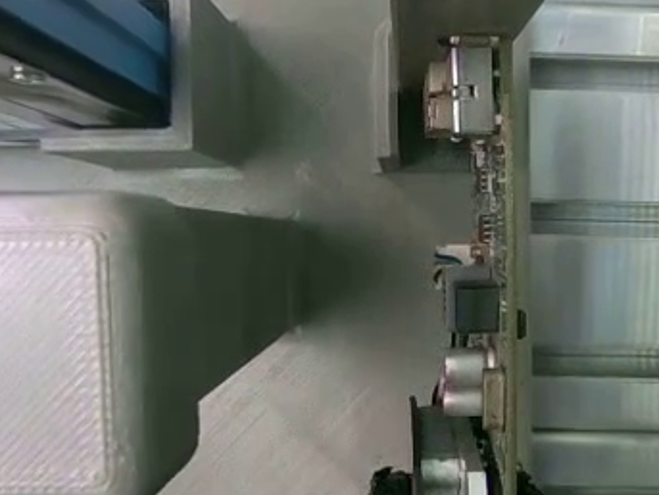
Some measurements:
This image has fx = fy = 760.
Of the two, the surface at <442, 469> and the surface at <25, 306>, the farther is the surface at <442, 469>.
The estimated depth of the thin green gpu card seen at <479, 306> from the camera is 12.5 centimeters.
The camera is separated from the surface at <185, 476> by 21.1 centimeters.
